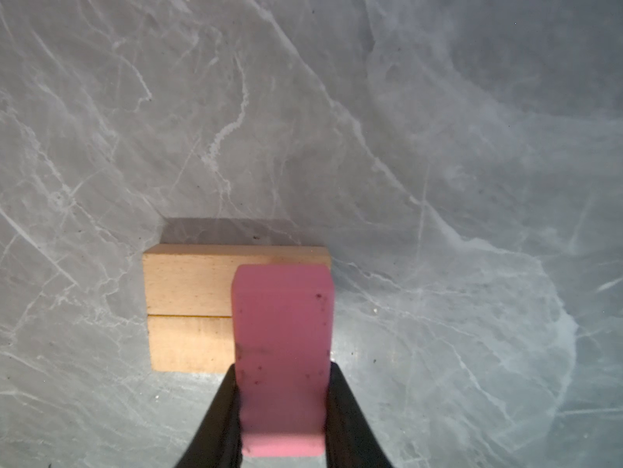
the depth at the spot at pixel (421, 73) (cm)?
~10.7 cm.
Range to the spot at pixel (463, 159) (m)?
~0.116 m.
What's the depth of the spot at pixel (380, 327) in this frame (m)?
~0.129 m.
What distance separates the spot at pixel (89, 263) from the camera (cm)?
~11.0 cm.
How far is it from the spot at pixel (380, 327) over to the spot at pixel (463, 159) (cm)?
~7.8 cm.
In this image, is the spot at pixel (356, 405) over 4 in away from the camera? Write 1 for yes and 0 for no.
0
